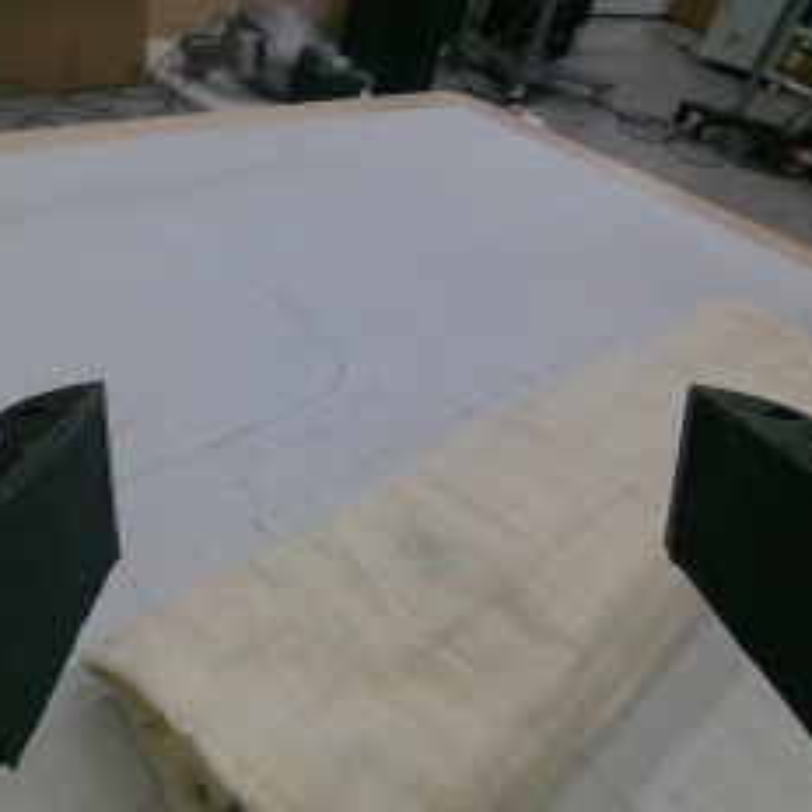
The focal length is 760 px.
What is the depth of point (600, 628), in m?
0.176
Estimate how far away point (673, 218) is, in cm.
47.7
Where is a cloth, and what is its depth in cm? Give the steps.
Pixel: (488, 586)
Opposite edges: (443, 448), (601, 729)
Span in the image = √((601 − 443)² + (729 − 448)²) = 322 px
Real span ≈ 8.0 cm
Depth = focal length × real span ÷ span in the image = 760 × 8.0 ÷ 322 = 18.9 cm
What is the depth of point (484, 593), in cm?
17.8
